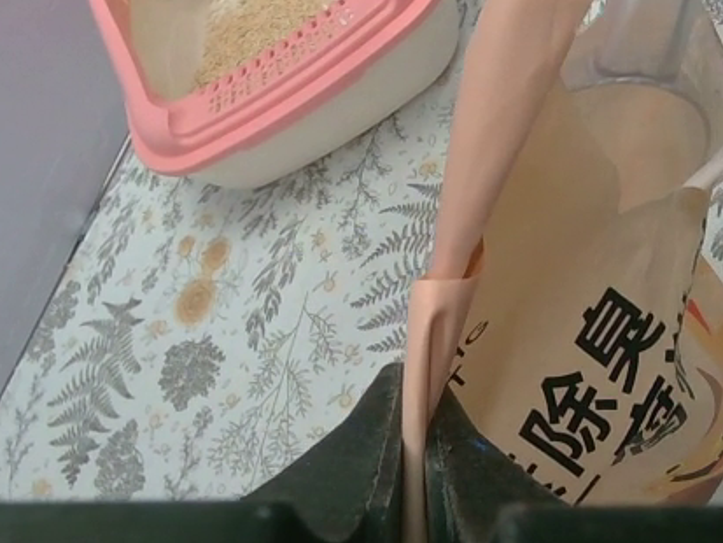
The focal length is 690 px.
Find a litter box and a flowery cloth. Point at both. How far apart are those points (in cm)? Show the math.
Litter box: at (273, 13), depth ≈ 63.4 cm
Flowery cloth: at (219, 323), depth ≈ 52.2 cm
Difference across the image ≈ 28.5 cm
Depth difference = 63.4 − 52.2 = 11.2 cm
Straight-line distance = √(difference across the image² + depth difference²) = √(28.5² + 11.2²) = 30.6 cm
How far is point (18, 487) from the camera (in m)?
0.55
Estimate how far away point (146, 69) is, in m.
0.54
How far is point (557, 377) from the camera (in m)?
0.18
